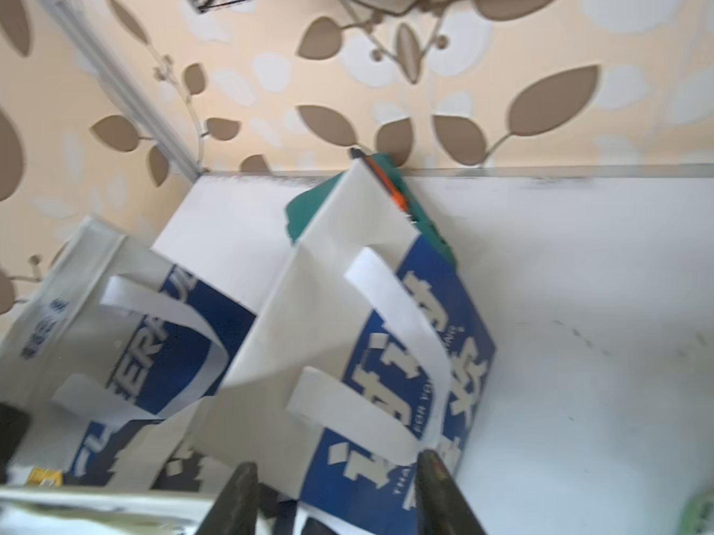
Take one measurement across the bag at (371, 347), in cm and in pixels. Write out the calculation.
Real size: about 18.6 cm
Edge pixels: (298, 497), (425, 239)
Size in pixels = sqrt((425 - 298)^2 + (497 - 239)^2) = 288 px
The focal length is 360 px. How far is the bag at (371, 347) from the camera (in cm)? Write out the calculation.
Depth = focal length * real size / size in pixels = 360 * 18.6 / 288 = 23.3 cm
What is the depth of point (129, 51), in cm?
66.9
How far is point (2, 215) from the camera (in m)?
0.619
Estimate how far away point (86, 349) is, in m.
0.306
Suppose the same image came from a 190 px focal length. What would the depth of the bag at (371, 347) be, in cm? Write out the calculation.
Depth = focal length * real size / size in pixels = 190 * 18.6 / 288 = 12.3 cm
